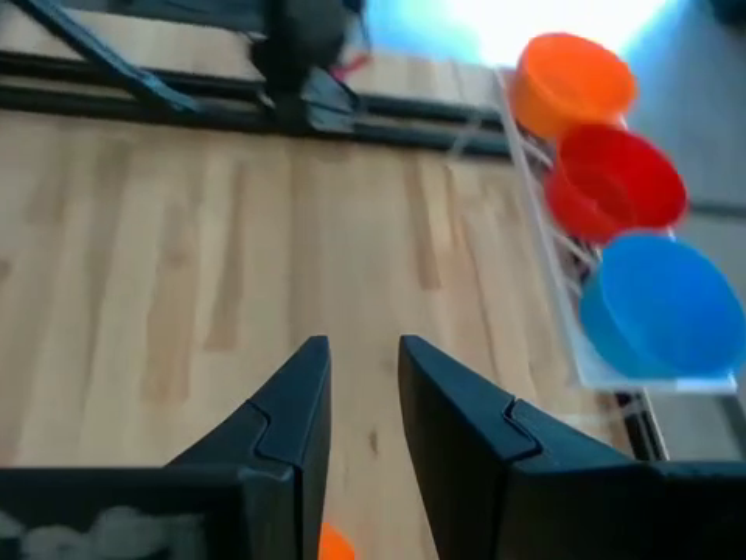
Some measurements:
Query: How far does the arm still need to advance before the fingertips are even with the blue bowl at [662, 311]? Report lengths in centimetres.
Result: 28.4cm
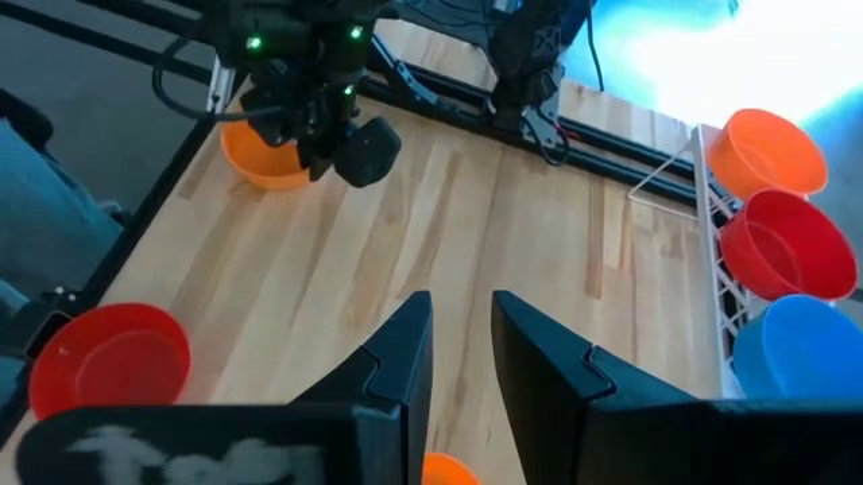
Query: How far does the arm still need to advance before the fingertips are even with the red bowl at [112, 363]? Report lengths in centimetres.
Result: 24.8cm
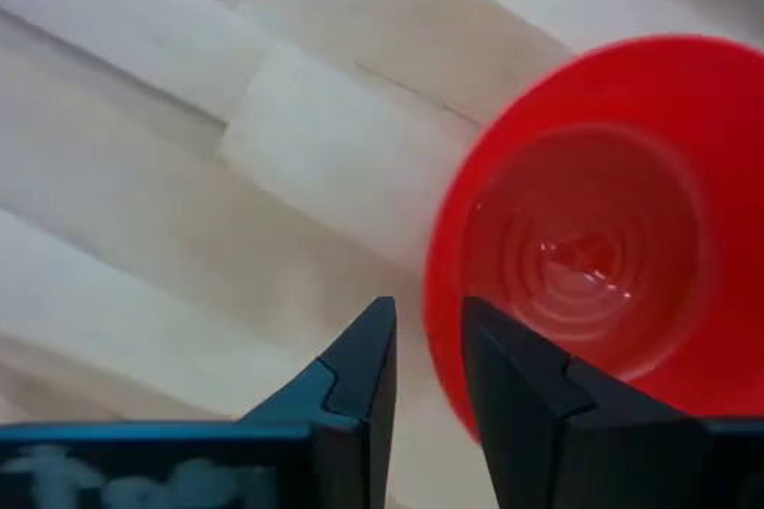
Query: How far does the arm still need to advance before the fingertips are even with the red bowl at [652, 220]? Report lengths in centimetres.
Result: 5.6cm
